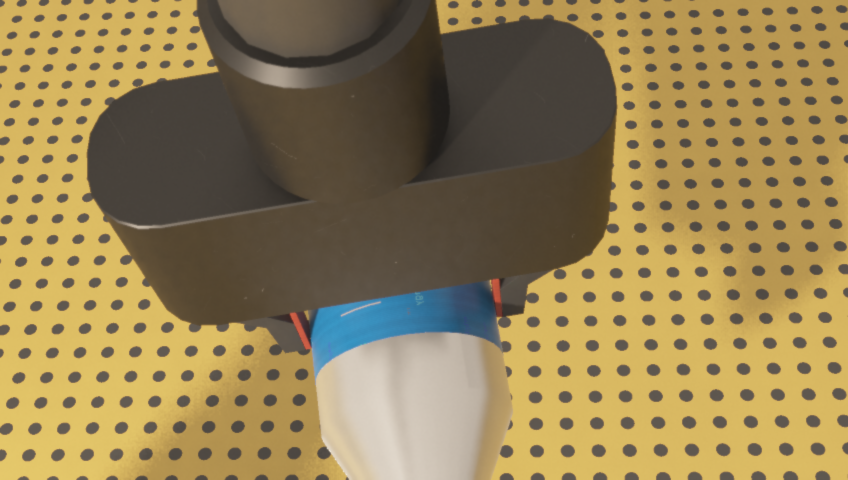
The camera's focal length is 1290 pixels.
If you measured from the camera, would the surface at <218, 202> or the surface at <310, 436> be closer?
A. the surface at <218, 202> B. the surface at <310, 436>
A

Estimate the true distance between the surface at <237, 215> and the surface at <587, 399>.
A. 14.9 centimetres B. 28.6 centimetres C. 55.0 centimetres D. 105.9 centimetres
B

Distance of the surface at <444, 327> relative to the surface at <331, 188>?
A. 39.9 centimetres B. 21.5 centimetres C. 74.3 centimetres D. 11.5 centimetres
D

